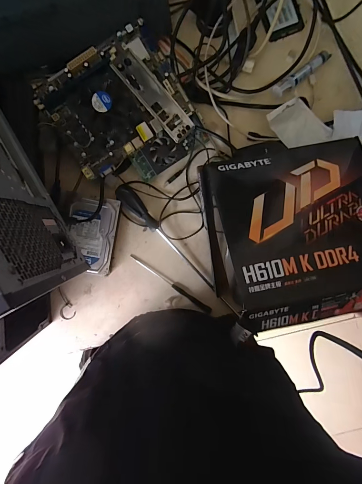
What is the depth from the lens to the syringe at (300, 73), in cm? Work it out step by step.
Edges: (274, 93), (329, 53)
Real span across the view ≈ 12.4 cm
Span in the image = √((329 − 274)² + (93 − 53)²) = 68 px
Focal length ≈ 270 px
Depth = focal length × real span / span in the image = 270 × 12.4 / 68 = 49.2 cm
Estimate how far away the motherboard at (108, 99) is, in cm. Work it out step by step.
Edges: (85, 51), (159, 173)
Real span across the view ≈ 23.7 cm
Span in the image = √((159 − 85)² + (173 − 51)²) = 143 px
Depth = focal length × real span / span in the image = 270 × 23.7 / 143 = 44.7 cm
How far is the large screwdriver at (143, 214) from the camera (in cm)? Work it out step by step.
Edges: (123, 184), (212, 290)
Real span across the view ≈ 26.6 cm
Span in the image = √((212 − 123)² + (290 − 184)²) = 138 px
Depth = focal length × real span / span in the image = 270 × 26.6 / 138 = 52.0 cm
